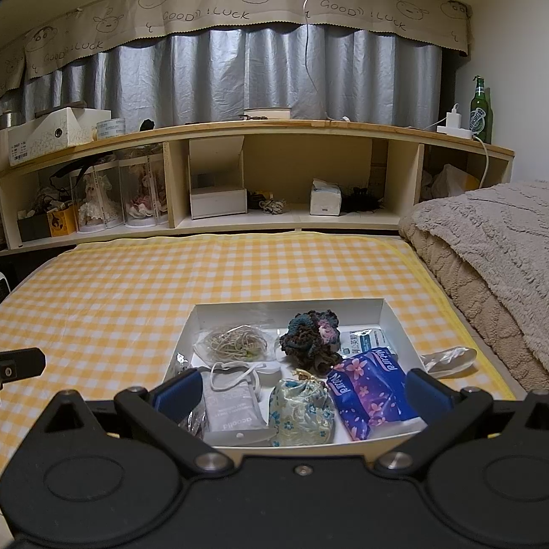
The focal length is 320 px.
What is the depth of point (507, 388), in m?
0.386
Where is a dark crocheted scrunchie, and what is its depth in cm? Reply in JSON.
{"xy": [309, 340], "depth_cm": 41.1}
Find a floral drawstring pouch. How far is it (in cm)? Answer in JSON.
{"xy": [301, 412], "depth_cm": 30.8}
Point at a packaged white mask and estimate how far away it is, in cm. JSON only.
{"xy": [236, 406], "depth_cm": 33.9}
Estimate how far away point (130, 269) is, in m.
0.647
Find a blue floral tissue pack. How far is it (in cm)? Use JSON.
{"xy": [368, 391], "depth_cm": 33.6}
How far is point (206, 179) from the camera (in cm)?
94.3
